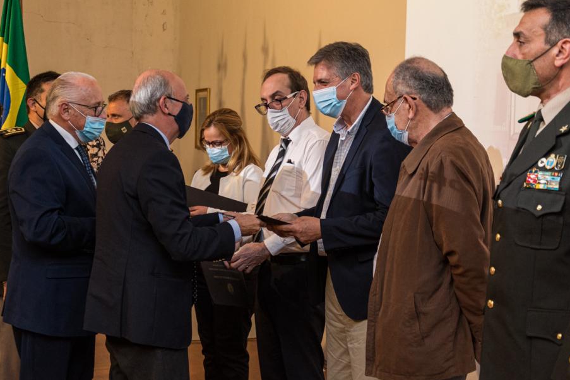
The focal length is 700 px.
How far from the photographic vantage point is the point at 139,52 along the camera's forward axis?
7984mm

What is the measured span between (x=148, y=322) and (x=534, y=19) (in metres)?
1.55

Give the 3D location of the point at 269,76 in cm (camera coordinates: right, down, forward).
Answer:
(-8, -56, 346)

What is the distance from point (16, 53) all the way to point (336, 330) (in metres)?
4.04

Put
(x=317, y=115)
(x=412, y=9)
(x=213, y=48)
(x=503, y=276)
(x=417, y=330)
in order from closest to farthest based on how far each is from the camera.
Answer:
(x=503, y=276) < (x=417, y=330) < (x=412, y=9) < (x=317, y=115) < (x=213, y=48)

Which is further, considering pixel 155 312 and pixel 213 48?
pixel 213 48

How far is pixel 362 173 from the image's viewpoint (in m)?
2.68

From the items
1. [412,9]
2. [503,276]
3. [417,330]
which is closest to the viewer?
[503,276]

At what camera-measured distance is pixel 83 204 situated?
2760mm

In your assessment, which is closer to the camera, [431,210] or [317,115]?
[431,210]

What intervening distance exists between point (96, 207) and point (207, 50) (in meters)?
4.88

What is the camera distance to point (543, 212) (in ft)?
5.30

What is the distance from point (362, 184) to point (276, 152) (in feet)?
2.89

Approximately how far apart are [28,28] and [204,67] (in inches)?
77.8

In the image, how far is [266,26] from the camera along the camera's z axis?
5.70 m

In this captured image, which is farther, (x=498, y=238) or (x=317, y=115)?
(x=317, y=115)

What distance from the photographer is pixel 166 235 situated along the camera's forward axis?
92.5 inches

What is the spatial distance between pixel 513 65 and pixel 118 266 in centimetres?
145

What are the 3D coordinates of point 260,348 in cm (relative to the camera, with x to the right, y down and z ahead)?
(-11, 74, 326)

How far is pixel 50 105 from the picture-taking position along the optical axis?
9.55 feet

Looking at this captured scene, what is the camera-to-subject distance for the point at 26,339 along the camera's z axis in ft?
8.93

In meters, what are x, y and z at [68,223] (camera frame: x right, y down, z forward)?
(-0.81, 0.13, 2.62)

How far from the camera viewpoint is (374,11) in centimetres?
407
